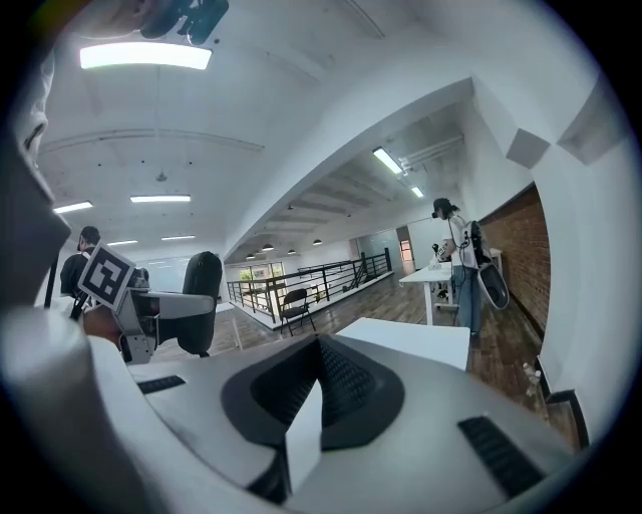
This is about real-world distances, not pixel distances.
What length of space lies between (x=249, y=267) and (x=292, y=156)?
9.661 ft

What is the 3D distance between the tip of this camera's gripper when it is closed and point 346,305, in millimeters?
3009

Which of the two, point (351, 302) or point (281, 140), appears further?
point (351, 302)

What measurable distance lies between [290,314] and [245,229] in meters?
1.827

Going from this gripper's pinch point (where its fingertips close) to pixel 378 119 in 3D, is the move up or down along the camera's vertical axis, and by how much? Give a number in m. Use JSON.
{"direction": "up", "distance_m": 0.999}

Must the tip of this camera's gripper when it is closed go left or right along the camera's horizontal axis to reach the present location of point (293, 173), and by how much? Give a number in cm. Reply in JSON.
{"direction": "left", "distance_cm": 30.1}

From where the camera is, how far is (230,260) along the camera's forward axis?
3601 millimetres

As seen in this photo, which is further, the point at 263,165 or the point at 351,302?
the point at 351,302

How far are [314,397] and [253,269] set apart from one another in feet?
12.050

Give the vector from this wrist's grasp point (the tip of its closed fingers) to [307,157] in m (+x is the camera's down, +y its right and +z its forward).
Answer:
(-1.036, -0.133, 1.225)

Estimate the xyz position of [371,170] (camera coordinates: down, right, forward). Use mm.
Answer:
(-1841, 1059, 2871)

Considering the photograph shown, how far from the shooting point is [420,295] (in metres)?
2.404

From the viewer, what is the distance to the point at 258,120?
138.5 centimetres

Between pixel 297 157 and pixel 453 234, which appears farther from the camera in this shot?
pixel 297 157

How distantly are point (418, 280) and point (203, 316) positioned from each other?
1.640 metres

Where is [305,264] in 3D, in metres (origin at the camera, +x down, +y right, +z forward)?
(0.186, -0.397, 3.671)

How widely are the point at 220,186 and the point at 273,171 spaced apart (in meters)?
1.441

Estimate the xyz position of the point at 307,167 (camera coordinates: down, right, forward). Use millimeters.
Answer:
(-876, -139, 1347)

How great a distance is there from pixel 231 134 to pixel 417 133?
2.641m

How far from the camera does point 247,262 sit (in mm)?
3636

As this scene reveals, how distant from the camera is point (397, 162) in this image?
2204 millimetres

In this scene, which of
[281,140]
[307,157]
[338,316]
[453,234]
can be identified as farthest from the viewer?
[338,316]

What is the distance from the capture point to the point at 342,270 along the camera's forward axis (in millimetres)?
3469

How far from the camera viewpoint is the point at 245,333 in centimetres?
230.3

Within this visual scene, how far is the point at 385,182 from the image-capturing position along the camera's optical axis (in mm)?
3391

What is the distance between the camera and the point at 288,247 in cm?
383.8

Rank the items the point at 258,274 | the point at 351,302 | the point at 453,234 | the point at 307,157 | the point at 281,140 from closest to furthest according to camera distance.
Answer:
1. the point at 453,234
2. the point at 307,157
3. the point at 281,140
4. the point at 351,302
5. the point at 258,274
